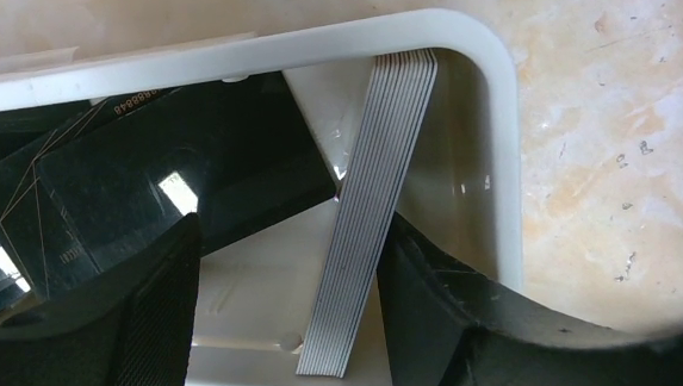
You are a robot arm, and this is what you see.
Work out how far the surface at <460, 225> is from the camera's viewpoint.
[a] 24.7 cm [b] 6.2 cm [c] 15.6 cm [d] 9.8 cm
[c] 15.6 cm
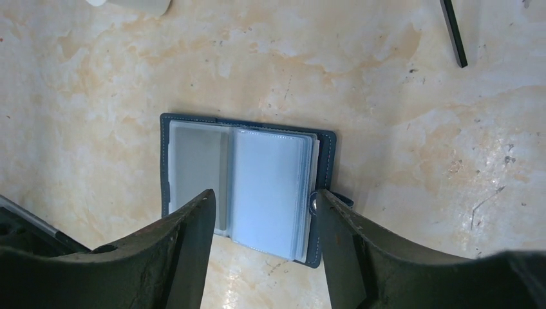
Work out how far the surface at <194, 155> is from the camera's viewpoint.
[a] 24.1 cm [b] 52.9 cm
[a] 24.1 cm
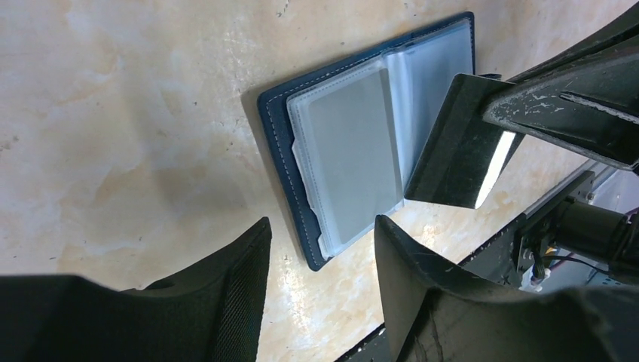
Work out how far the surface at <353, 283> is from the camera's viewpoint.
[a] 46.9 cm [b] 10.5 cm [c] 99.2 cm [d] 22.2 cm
[d] 22.2 cm
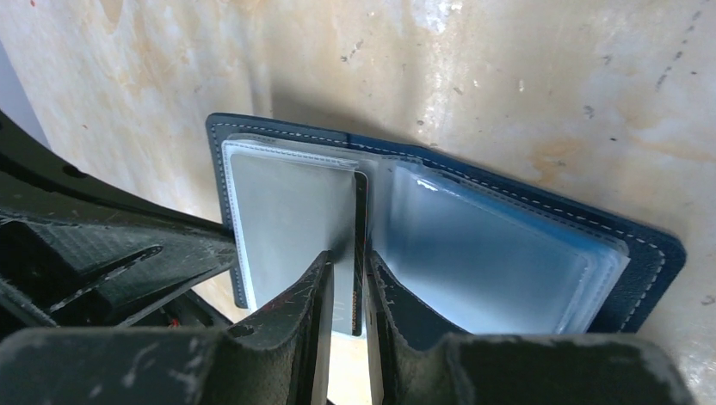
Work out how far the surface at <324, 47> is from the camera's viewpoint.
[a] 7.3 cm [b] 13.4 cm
[b] 13.4 cm
